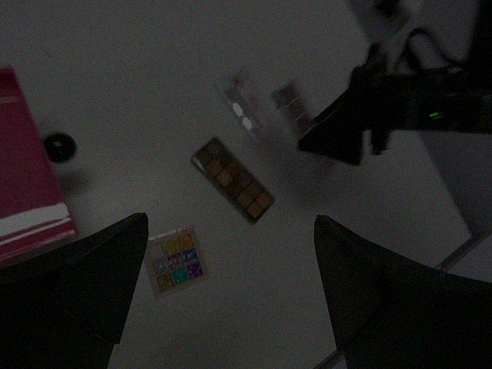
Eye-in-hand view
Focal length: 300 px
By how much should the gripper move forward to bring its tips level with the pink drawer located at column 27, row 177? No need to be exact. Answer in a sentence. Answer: To be level with the pink drawer located at column 27, row 177, the gripper must still advance 10 centimeters.
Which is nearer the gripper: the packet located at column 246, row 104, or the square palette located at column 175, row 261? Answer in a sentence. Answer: In the comparison of the packet located at column 246, row 104 and the square palette located at column 175, row 261, the gripper's nearest is the square palette.
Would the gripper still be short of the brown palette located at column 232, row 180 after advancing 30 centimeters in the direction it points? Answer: no
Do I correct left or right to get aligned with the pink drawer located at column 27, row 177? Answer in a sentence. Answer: With respect to the fingers, the pink drawer located at column 27, row 177 is located on the left.
